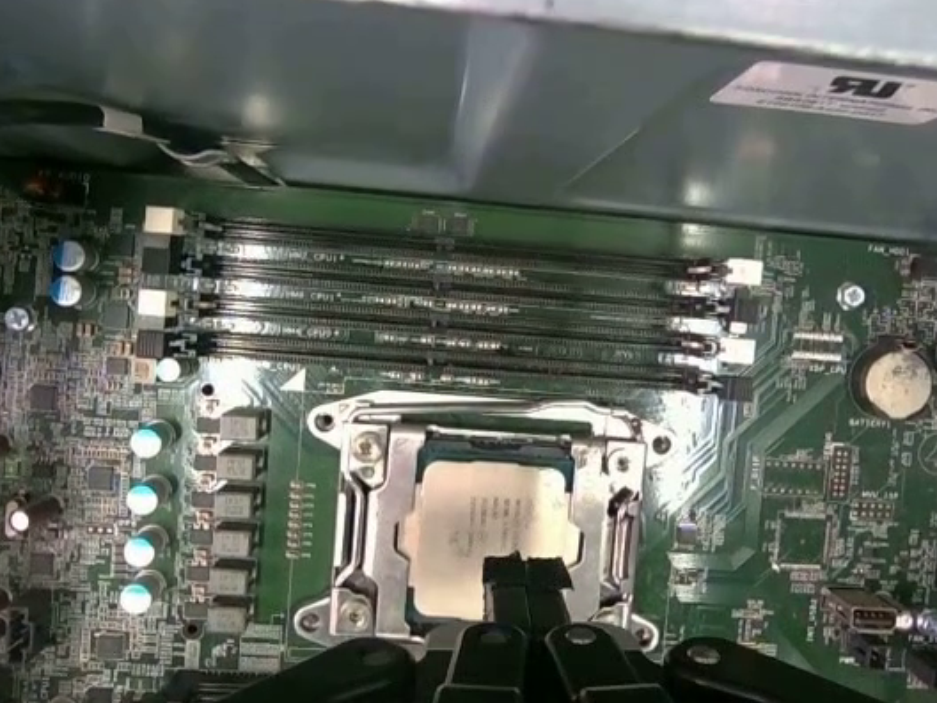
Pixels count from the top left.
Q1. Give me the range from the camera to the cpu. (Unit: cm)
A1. 19.1

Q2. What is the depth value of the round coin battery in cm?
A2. 20.0

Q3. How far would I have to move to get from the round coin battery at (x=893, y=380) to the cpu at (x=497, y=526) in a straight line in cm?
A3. 12.1

